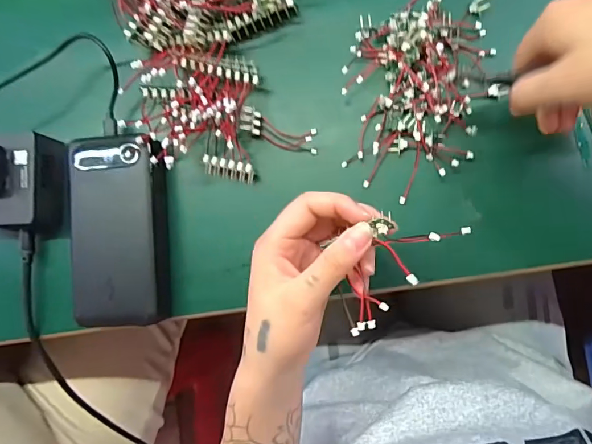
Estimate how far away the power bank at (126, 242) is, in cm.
34.4
